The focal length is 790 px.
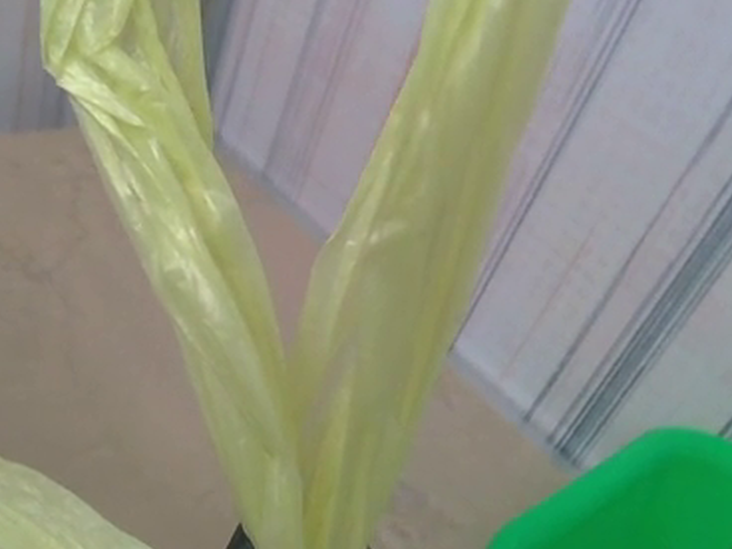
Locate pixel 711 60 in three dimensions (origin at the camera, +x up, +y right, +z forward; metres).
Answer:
(0.134, 0.214, 0.507)

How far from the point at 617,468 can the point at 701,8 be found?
0.287 m

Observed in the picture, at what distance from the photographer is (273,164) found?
0.813 meters

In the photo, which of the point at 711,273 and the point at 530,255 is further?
the point at 530,255

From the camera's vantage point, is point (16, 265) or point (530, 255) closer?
point (16, 265)

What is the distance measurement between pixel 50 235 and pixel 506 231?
360mm

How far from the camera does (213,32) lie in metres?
0.834

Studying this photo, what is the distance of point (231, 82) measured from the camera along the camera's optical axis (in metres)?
0.838

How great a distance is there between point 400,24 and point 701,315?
331 mm

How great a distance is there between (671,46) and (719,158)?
0.078 metres

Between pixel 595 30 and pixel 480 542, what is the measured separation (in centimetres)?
35.0

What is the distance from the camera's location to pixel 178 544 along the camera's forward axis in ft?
1.390

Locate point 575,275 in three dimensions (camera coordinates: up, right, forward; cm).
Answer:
(0.0, 15.4, 59.6)

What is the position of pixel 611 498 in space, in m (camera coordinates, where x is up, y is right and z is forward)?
(-0.121, 0.131, 0.438)

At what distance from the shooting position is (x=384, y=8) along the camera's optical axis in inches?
26.59

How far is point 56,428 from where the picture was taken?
0.454 metres

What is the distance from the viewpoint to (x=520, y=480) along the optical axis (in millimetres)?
561

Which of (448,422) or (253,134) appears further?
(253,134)

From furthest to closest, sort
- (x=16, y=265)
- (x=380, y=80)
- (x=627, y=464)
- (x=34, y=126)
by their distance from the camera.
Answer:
(x=34, y=126) → (x=380, y=80) → (x=16, y=265) → (x=627, y=464)

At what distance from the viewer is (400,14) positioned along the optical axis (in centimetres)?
66.5

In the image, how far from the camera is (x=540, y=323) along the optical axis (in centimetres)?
62.5

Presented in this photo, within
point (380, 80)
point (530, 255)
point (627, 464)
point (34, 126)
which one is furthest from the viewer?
point (34, 126)

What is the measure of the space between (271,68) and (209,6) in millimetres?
106
